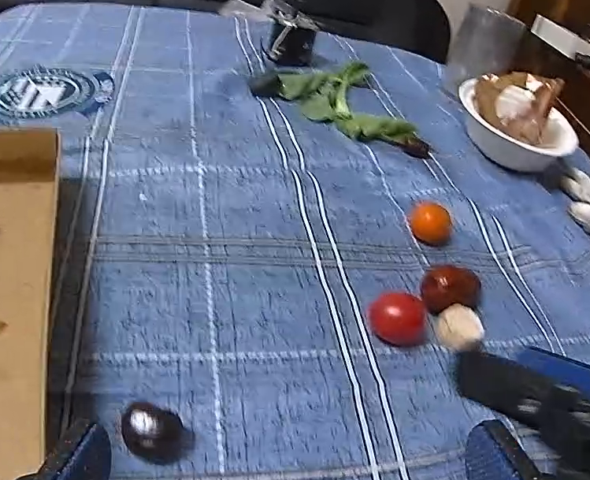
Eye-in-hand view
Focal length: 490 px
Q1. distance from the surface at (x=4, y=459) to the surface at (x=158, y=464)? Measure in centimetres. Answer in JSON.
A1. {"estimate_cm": 6.8}

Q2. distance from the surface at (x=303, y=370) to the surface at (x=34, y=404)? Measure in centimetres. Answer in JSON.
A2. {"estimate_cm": 13.5}

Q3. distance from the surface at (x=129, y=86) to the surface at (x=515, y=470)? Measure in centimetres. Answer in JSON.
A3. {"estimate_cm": 47.5}

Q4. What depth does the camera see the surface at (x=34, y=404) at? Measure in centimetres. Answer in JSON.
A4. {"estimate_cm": 18.5}

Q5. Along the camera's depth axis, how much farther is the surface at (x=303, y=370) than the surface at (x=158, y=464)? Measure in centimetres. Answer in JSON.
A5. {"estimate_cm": 6.0}

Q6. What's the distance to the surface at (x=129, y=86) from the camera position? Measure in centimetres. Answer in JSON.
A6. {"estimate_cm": 45.6}

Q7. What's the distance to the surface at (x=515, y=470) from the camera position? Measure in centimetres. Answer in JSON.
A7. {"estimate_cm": 8.4}

